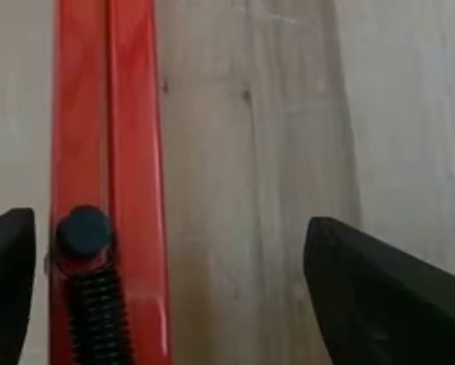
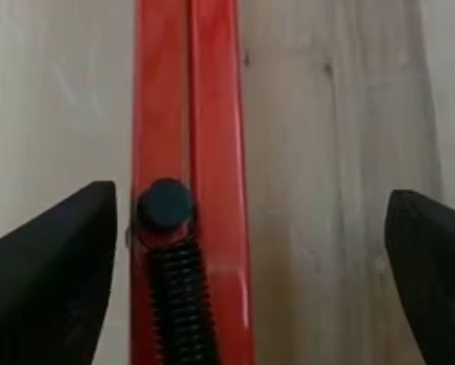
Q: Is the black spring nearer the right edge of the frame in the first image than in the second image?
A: no
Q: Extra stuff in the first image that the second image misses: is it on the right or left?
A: right
